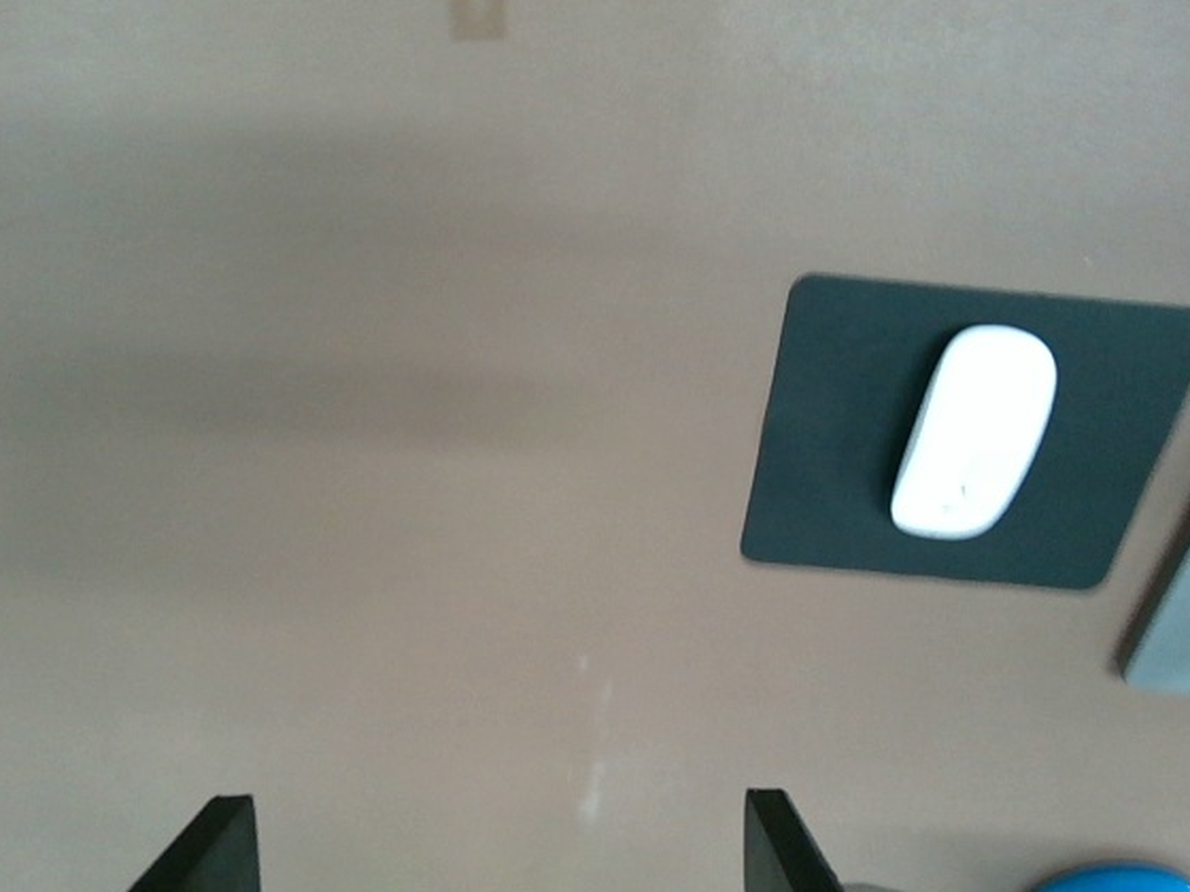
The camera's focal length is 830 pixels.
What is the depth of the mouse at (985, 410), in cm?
42.2
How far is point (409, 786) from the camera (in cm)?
55.9
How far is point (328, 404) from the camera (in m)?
0.437
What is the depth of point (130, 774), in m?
0.565
